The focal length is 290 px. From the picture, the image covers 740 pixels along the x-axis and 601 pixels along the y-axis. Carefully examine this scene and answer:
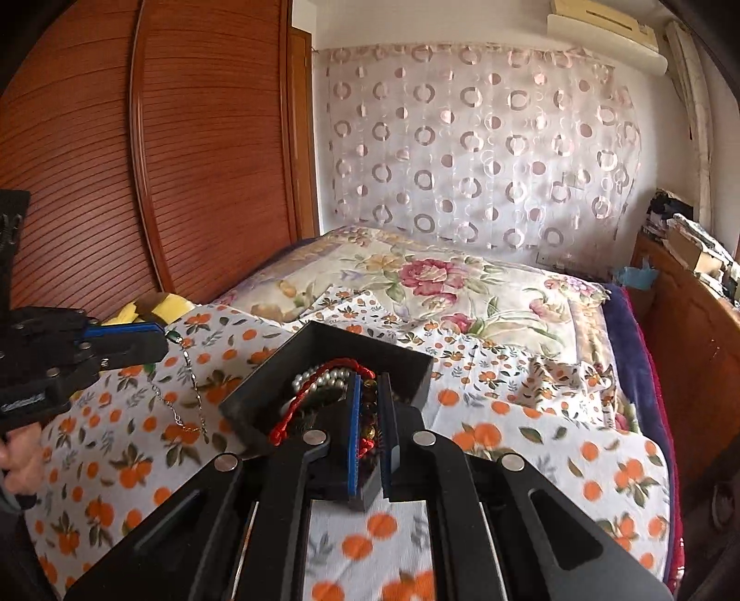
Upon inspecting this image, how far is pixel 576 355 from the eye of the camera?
2.155ft

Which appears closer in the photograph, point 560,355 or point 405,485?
point 405,485

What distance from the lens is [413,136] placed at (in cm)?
167.4

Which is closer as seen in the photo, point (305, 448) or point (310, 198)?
point (305, 448)

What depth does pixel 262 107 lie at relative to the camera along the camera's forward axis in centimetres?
89.9

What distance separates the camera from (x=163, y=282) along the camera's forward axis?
2.478 ft

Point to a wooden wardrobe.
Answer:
(138, 162)

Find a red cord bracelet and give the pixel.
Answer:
(296,416)

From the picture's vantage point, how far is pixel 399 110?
160.5 cm

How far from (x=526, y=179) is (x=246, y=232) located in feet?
5.48

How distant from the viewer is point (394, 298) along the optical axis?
95.0 cm

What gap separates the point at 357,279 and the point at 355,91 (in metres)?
1.61

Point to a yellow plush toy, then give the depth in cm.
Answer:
(157, 309), 51.6 cm

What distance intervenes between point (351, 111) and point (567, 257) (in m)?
1.87

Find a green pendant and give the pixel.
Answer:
(173,335)

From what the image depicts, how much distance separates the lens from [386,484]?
0.225 feet

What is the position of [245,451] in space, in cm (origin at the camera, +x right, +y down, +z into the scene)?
(-10.8, 12.2, 21.1)

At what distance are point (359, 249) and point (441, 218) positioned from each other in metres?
0.95

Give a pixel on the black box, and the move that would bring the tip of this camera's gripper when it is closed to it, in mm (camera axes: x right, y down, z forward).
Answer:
[370, 340], offset (1, -11, 121)

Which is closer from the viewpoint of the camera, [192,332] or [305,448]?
[305,448]

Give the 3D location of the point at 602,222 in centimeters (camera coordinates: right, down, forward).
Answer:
(154.6, -59.3, 133.6)

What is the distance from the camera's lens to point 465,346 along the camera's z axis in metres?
0.72
